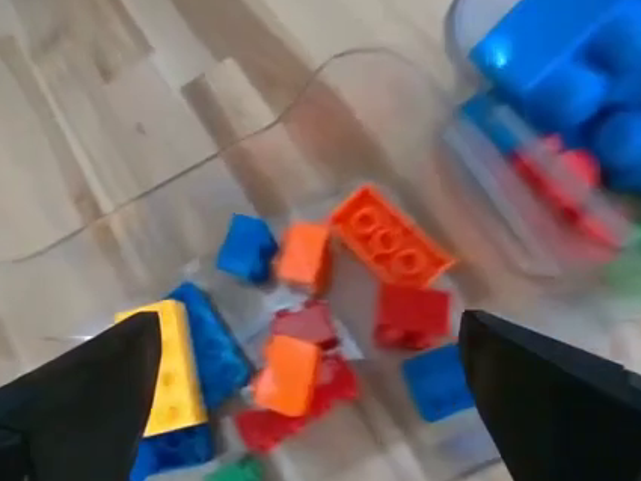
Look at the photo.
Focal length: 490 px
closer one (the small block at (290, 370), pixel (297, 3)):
The small block at (290, 370)
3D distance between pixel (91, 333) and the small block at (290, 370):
150 millimetres
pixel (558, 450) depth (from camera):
79 millimetres
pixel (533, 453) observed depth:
85 millimetres
